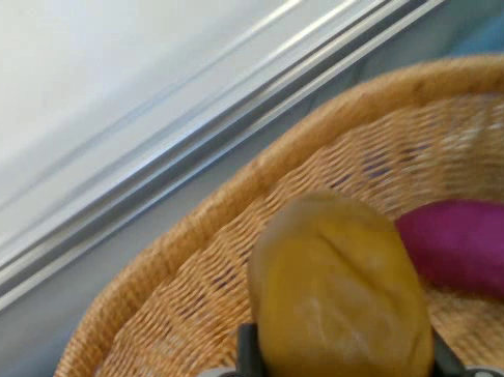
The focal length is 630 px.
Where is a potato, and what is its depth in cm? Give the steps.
Position in the image: (343, 321)
Edges: (258, 345), (427, 306)
Span in the image = sqrt((427 - 258)^2 + (345 - 306)^2) = 173 px
Actual span: about 4.3 cm
Depth = focal length * actual span / span in the image = 630 * 4.3 / 173 = 15.7 cm
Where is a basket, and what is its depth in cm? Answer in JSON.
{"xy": [157, 311], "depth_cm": 33.7}
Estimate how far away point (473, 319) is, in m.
0.336
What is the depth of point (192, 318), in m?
0.353
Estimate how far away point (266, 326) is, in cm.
15.6
